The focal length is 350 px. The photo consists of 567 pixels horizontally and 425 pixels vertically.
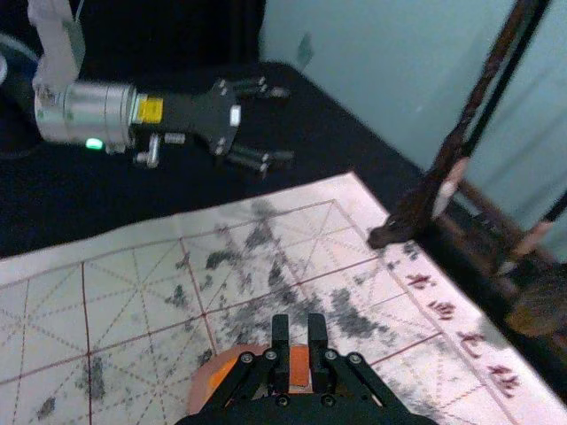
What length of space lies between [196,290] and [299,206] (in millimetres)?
166

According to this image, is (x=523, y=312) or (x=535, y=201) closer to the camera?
(x=523, y=312)

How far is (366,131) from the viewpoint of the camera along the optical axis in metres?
0.577

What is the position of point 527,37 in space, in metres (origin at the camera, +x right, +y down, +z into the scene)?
(0.159, -0.113, 0.223)

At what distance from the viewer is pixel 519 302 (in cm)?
25.5

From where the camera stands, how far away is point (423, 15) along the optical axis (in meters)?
0.443

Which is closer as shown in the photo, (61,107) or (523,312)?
(523,312)

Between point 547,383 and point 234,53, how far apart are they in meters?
0.867

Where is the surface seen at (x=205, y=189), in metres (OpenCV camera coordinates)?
(-0.096, -0.029, 0.445)

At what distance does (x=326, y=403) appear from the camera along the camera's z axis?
0.100 meters

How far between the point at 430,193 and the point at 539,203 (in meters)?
0.131

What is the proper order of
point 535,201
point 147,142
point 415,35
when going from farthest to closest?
point 415,35 → point 535,201 → point 147,142

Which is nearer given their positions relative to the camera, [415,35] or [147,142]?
[147,142]

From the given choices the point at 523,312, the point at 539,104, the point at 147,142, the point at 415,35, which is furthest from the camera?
the point at 415,35

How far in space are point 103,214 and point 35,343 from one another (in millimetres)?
154

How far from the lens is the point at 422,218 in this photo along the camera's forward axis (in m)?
0.368

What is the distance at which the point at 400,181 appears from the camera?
0.482 metres

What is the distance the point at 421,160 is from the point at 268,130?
236 millimetres

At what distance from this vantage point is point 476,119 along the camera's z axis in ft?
1.313

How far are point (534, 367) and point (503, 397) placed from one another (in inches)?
1.81

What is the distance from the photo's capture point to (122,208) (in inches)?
16.12

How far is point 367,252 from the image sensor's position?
387 mm

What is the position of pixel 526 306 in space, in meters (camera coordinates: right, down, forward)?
(0.175, 0.067, 0.247)
